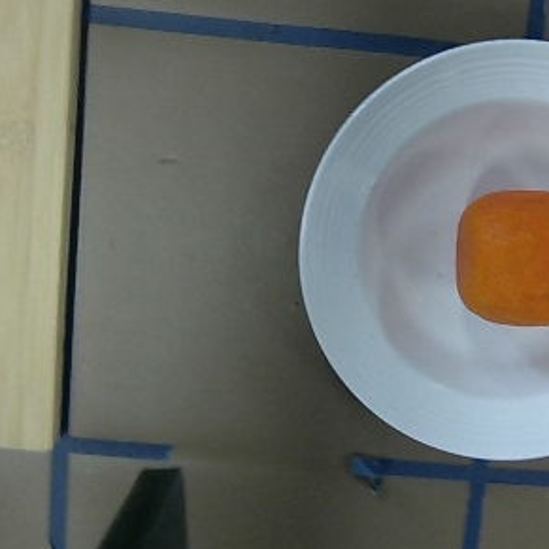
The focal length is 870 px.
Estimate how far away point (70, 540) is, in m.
0.515
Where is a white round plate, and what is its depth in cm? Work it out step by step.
Position in the image: (483, 117)
Opposite edges: (510, 40), (510, 459)
Apparent size = 459 − 40 = 419 px
True size ≈ 23.0 cm
Distance from the camera = focal length × true size / apparent size = 870 × 23.0 / 419 = 47.8 cm
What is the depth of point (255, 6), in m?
0.468
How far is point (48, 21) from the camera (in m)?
0.456
